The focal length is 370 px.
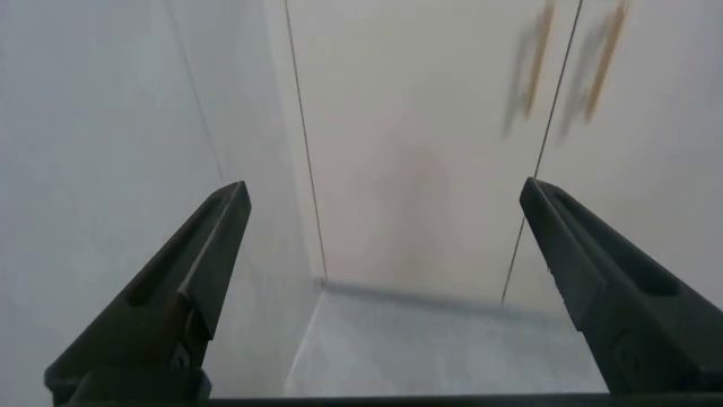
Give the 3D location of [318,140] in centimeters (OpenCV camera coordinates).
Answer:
(-7.2, -11.5, 65.2)

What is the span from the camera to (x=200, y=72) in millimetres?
430

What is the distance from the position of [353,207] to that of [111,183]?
44.8 cm

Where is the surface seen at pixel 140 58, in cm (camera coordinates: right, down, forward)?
(-20.4, -13.8, 34.3)

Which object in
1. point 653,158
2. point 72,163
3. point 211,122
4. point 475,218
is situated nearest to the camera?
point 72,163

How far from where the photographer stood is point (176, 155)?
0.40 m

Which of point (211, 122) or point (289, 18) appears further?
point (289, 18)

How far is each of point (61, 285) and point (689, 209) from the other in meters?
0.81

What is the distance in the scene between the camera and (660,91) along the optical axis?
19.17 inches

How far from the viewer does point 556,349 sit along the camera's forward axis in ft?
2.66

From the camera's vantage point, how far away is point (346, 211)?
73.3cm

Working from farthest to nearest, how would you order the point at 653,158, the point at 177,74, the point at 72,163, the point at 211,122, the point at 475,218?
the point at 475,218, the point at 653,158, the point at 211,122, the point at 177,74, the point at 72,163

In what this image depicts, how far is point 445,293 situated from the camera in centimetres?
80.4

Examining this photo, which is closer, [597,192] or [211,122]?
[211,122]

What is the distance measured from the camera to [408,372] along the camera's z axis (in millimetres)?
786

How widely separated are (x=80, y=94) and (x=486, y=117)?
49.6 centimetres

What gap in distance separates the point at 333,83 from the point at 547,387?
0.73 m

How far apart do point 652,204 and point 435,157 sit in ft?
1.16

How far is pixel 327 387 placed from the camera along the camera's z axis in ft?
2.51

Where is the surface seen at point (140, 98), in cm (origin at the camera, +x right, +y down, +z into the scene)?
(-20.7, -10.1, 34.8)

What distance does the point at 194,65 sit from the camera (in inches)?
16.40

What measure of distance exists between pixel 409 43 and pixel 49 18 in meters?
0.41

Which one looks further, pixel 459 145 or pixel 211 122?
pixel 459 145
